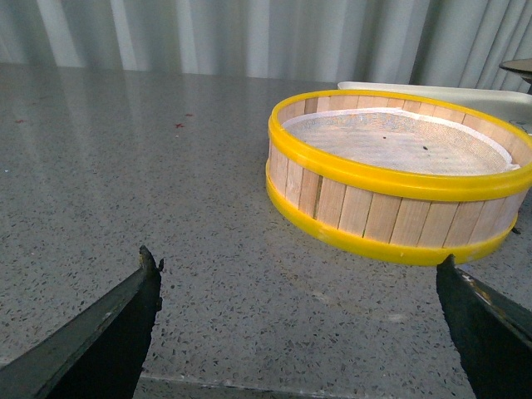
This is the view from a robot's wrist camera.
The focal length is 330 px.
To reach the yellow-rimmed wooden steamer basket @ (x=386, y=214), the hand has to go right.
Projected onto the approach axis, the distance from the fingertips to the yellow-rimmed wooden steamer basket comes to ten centimetres.
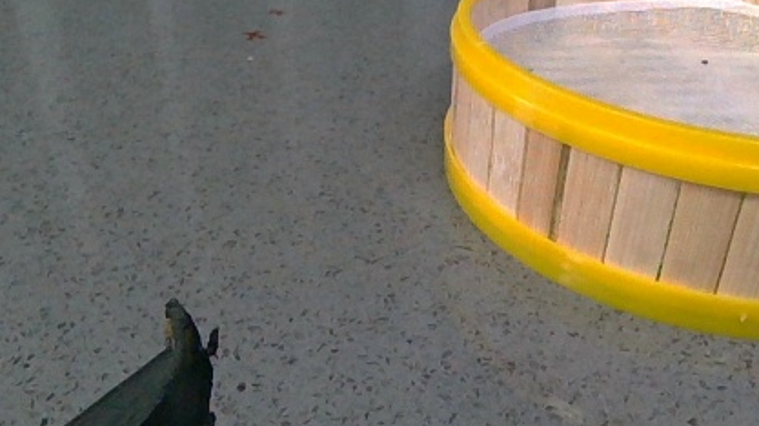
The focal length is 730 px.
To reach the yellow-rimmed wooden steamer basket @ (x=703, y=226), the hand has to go right.
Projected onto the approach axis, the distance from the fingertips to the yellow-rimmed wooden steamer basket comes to ten centimetres.
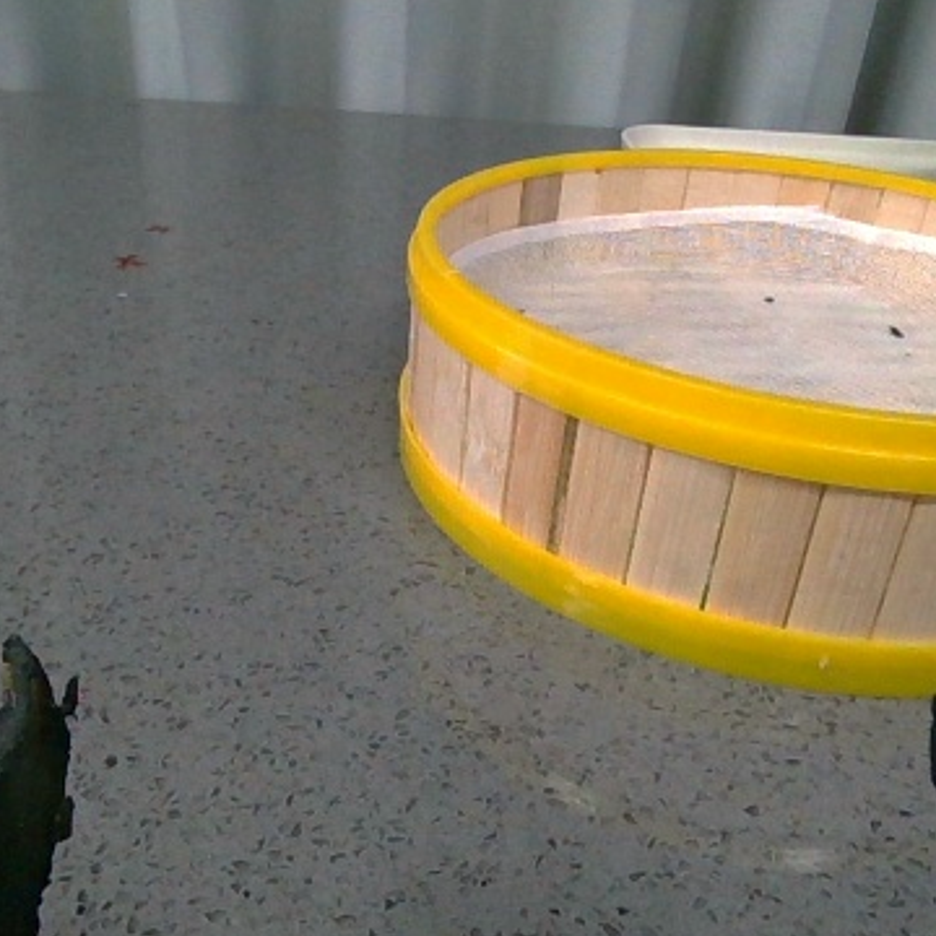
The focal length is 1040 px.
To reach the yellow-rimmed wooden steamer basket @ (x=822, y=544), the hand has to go right.
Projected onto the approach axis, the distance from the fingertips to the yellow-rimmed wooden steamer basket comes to ten centimetres.
